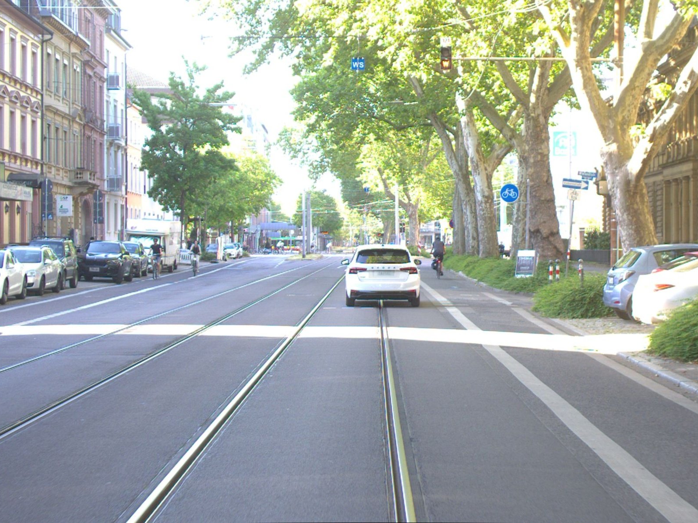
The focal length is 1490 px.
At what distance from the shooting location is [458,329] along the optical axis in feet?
85.3

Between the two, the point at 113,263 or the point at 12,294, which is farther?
the point at 113,263

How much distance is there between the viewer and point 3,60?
66.2 meters

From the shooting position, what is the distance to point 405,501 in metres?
8.78

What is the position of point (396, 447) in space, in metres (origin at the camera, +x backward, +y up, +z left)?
(-11.02, -1.37, -0.35)

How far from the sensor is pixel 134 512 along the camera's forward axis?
333 inches

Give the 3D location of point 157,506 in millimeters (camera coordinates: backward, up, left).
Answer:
(-8641, -1403, 1106)

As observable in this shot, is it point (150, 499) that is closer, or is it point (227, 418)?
point (150, 499)

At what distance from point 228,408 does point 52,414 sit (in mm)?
1546

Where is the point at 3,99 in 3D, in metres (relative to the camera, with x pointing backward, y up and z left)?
(-65.24, 7.03, 15.02)

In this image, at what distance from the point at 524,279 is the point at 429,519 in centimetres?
3748

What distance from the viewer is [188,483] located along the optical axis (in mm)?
9652

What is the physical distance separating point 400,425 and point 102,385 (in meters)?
4.35

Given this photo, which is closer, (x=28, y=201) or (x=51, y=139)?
(x=28, y=201)

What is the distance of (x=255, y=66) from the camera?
50912 mm

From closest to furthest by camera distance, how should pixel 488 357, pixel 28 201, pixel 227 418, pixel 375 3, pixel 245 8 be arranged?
1. pixel 227 418
2. pixel 488 357
3. pixel 375 3
4. pixel 245 8
5. pixel 28 201

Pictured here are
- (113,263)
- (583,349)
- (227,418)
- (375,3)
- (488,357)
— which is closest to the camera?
(227,418)

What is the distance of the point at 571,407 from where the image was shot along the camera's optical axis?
1418 centimetres

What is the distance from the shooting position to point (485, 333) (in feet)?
81.6

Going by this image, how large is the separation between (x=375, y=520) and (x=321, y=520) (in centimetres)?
30

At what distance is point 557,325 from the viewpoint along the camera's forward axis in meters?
28.1

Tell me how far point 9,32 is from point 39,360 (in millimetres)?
50896

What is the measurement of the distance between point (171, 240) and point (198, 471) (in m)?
56.8
